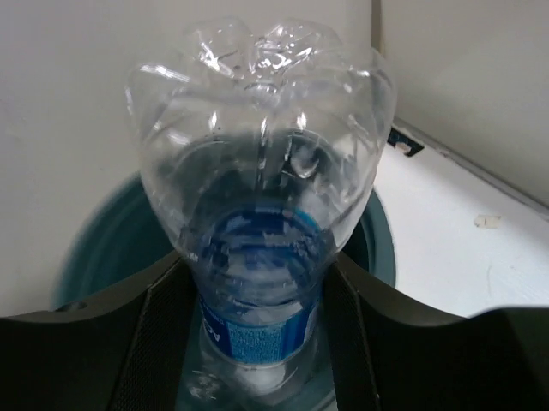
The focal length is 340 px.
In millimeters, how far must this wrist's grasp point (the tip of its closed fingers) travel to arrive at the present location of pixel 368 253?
79

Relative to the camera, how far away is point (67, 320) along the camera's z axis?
62mm

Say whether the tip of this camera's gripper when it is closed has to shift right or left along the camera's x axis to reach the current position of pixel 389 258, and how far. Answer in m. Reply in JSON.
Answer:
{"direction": "right", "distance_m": 0.067}

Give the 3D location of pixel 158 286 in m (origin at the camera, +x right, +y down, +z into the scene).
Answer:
(-0.033, 0.022, 0.095)

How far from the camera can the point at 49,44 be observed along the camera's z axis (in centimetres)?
34.8

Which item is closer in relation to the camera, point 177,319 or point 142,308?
point 142,308

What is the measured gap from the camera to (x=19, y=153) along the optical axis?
0.40 m

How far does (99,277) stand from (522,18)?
18.27 inches

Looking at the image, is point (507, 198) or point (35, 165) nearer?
point (35, 165)

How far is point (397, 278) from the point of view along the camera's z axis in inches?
16.58

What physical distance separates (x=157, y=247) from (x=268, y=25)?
0.33 metres

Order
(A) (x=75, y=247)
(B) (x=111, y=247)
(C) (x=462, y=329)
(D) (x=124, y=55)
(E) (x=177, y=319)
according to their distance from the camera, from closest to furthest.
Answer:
(C) (x=462, y=329), (E) (x=177, y=319), (A) (x=75, y=247), (B) (x=111, y=247), (D) (x=124, y=55)

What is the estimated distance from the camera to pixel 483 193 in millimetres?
463

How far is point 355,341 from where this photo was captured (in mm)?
86

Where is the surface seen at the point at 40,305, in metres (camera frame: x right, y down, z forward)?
(-0.402, 0.163, 0.570)

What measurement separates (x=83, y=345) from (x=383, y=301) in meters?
0.07

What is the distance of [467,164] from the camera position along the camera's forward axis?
500 millimetres

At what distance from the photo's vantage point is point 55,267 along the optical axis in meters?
0.53

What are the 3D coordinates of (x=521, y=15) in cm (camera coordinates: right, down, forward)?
(25.0, -19.7, 33.6)

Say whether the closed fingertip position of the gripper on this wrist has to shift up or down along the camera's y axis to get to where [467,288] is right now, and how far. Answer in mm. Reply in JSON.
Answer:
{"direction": "down", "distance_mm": 75}

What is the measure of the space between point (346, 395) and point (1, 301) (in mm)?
635

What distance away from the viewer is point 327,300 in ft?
0.42

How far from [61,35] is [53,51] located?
0.064ft

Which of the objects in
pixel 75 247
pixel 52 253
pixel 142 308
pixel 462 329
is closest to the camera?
pixel 462 329

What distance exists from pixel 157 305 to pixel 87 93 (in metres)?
0.39

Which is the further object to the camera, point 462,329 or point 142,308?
point 142,308

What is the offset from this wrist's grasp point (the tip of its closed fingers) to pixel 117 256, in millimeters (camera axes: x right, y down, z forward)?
(-122, 21, 124)
